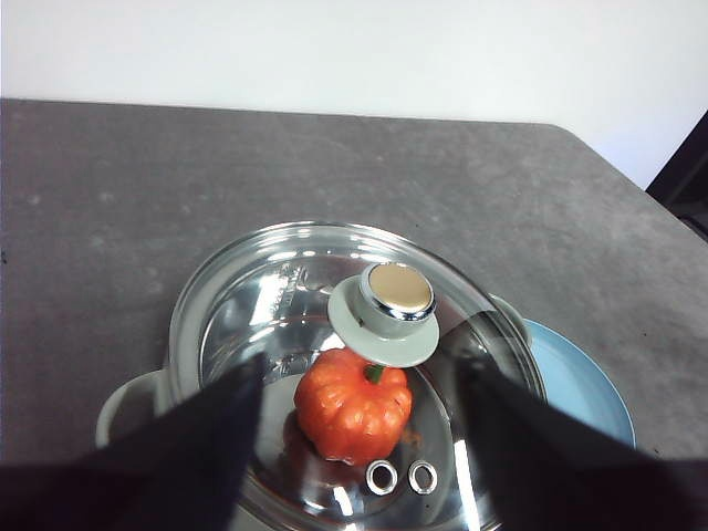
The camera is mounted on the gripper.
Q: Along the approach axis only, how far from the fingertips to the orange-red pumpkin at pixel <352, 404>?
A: 6.1 inches
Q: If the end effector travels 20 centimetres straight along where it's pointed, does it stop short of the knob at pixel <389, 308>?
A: no
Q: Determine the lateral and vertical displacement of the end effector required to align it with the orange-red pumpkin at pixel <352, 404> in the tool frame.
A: left 0.3 inches, down 4.9 inches
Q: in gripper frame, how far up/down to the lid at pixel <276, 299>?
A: down 3.2 inches
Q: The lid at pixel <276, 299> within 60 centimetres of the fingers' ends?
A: yes
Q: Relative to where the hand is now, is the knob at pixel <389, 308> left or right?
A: right
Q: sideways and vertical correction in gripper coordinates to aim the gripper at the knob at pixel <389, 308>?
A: right 0.6 inches, down 1.8 inches
